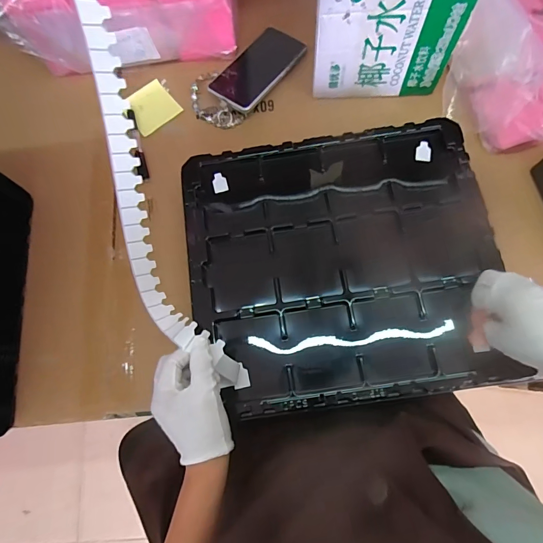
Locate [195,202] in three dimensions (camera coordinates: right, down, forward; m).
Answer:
(-0.100, -0.091, 0.492)

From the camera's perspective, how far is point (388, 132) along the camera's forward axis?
0.500m

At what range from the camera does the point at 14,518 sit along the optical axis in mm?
1071

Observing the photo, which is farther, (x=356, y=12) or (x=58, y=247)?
(x=58, y=247)

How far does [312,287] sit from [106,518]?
109.7 centimetres

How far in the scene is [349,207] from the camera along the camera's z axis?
0.479 metres

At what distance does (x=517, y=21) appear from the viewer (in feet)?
1.522

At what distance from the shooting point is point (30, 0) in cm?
49.2

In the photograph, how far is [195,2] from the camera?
0.506 metres

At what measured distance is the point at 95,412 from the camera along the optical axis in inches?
18.83

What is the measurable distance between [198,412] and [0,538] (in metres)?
1.168

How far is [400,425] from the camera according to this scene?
1.100ft

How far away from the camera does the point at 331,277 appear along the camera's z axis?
1.521 ft

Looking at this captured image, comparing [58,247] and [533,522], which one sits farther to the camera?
[58,247]

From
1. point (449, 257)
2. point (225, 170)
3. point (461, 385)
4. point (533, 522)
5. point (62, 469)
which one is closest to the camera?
point (533, 522)

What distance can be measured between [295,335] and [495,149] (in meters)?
0.390

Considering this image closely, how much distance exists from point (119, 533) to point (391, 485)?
46.22 inches

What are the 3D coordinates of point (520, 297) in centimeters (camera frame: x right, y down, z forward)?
(25.1, 2.6, 37.8)

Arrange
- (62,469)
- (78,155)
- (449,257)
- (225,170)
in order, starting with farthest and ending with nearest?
(62,469)
(78,155)
(225,170)
(449,257)

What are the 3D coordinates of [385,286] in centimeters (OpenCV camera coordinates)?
(13.8, 1.9, 45.3)

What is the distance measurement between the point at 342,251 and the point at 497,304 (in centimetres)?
17.7

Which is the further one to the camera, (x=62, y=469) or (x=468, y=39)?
(x=62, y=469)

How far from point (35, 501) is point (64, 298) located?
949mm
